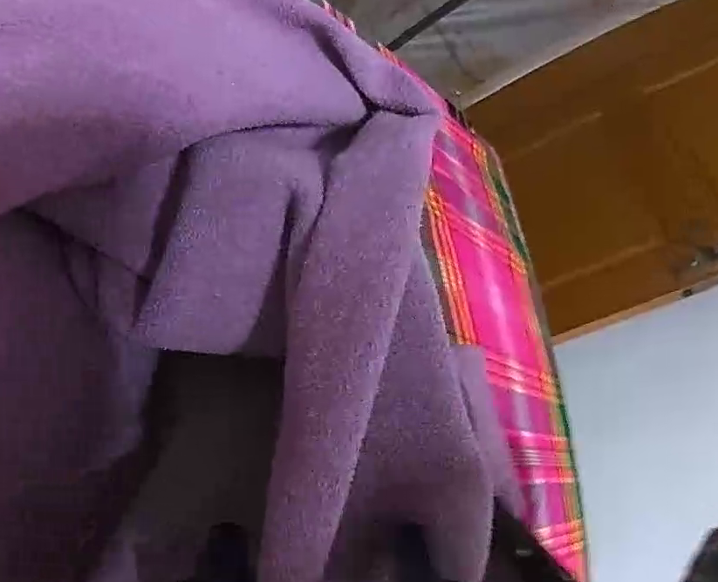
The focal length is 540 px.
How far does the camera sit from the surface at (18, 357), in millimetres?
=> The surface at (18, 357) sits about 117 millimetres away.
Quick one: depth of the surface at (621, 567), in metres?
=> I'd estimate 1.105 metres.
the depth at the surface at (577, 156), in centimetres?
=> It's roughly 145.2 centimetres from the lens.
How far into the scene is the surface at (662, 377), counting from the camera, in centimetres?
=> It's about 123.4 centimetres away.
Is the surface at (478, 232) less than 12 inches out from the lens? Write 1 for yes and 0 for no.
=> 0
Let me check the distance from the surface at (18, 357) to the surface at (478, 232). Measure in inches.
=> About 16.9 inches, straight-line.
